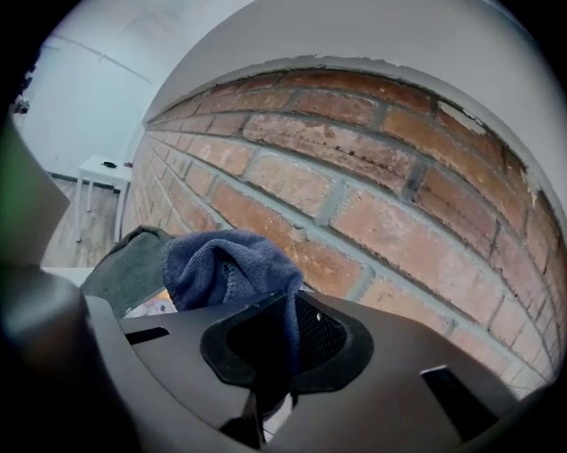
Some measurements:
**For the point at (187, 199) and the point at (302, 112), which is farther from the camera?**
I'd go with the point at (187, 199).

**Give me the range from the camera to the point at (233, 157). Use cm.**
The camera is 18.7 cm from the point at (233, 157).

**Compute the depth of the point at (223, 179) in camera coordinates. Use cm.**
Roughly 19.1 cm.

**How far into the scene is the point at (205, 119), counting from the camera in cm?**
Roughly 25.5 cm.

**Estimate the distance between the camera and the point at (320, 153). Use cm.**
The depth is 13.0 cm.

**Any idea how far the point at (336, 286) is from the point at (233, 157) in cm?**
The distance is about 21.6 cm.

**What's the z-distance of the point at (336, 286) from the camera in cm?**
I'd say 11.4 cm.

